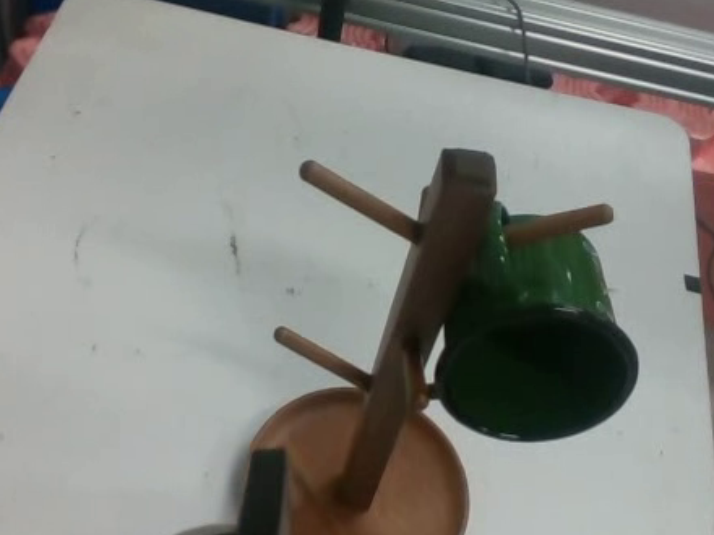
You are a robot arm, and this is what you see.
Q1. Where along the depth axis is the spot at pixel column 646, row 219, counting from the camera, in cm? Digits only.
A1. 85.8

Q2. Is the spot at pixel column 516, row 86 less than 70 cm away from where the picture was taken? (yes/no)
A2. No.

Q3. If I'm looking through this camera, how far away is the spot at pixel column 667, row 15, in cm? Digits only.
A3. 130.5

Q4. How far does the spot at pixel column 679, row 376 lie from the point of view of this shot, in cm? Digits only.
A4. 75.4

